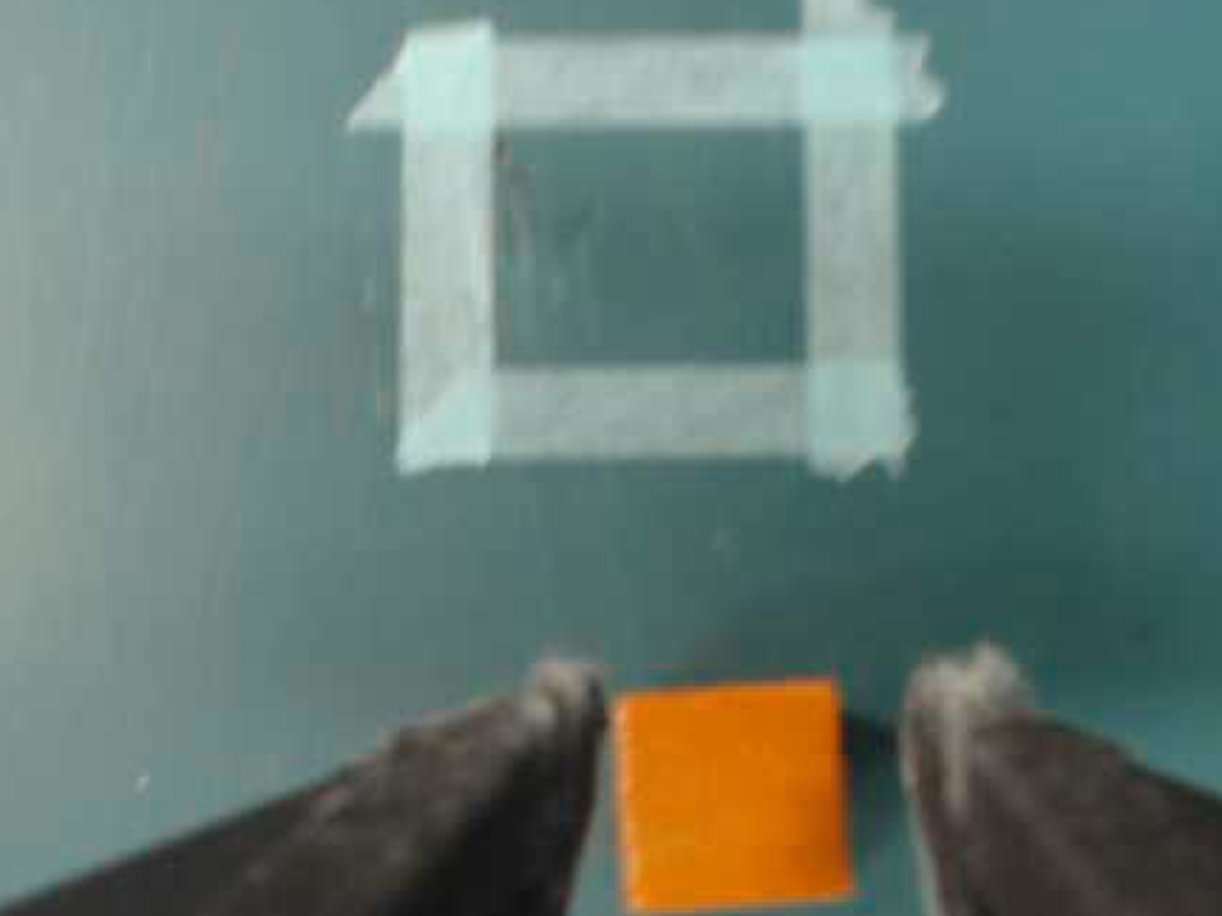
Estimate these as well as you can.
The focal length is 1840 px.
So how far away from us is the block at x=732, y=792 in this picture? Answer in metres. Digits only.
0.20

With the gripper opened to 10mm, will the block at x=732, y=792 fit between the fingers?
no

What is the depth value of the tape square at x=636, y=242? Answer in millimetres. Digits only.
243

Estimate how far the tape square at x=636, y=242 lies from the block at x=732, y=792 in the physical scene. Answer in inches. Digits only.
3

